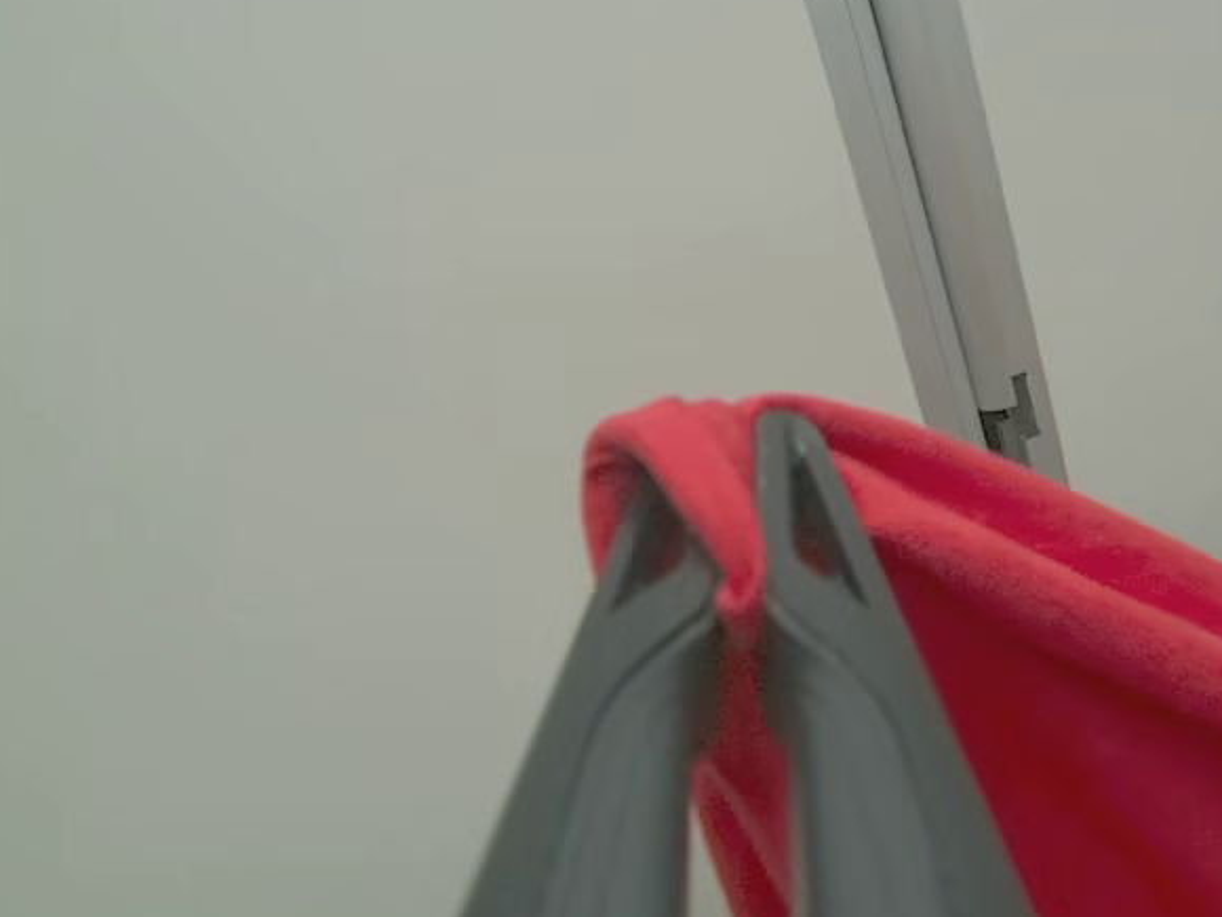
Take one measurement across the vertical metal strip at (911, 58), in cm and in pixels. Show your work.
True size: about 6.6 cm
Edge pixels: (828, 81), (970, 42)
Apparent size = sqrt((970 - 828)^2 + (81 - 42)^2) = 147 px
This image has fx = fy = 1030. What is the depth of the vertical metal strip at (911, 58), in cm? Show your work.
Distance from the camera = focal length * true size / apparent size = 1030 * 6.6 / 147 = 46.2 cm
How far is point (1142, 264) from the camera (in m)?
0.48
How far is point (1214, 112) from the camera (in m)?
0.48
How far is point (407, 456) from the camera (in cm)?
41.2
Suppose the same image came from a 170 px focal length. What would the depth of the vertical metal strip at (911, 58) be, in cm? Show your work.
Distance from the camera = focal length * true size / apparent size = 170 * 6.6 / 147 = 7.6 cm
